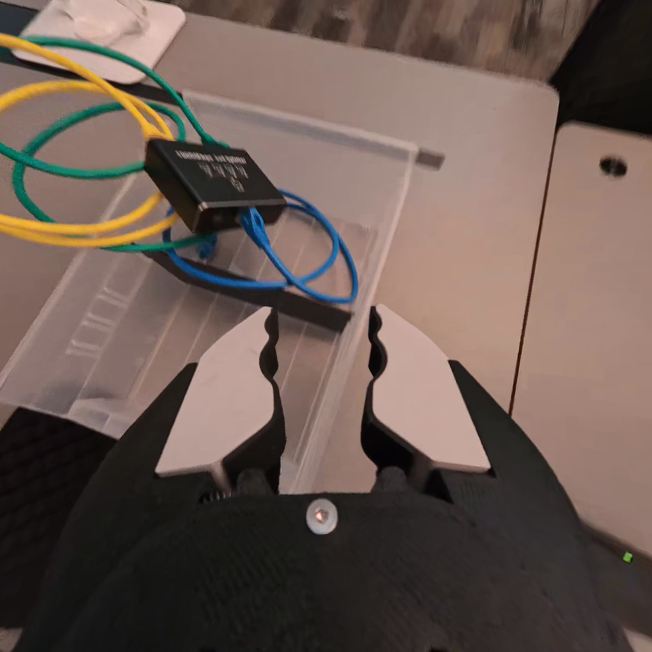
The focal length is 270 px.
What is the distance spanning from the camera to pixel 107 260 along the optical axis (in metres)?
0.22

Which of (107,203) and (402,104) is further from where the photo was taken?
(402,104)

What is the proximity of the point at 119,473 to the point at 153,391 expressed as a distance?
24.7 cm

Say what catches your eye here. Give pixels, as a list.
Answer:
- clear plastic bin (370, 268)

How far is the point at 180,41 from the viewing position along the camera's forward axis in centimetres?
40.8

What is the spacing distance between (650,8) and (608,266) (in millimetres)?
365

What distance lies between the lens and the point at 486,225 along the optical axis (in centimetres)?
31.3

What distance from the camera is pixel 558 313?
11.83 inches

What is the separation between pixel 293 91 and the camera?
0.38 metres

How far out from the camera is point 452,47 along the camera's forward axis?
1.39 m

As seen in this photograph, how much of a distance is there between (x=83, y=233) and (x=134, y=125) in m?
0.31

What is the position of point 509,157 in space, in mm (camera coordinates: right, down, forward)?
(227, -208, 337)

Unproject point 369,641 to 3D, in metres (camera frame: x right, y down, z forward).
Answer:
(0.006, 0.043, 0.038)

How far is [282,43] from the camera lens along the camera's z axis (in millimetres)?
401

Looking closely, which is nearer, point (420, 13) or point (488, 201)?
point (488, 201)

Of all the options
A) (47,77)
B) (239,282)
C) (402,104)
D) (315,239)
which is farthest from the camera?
(47,77)

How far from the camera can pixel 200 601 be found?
0.04 metres

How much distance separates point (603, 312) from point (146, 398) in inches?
19.44
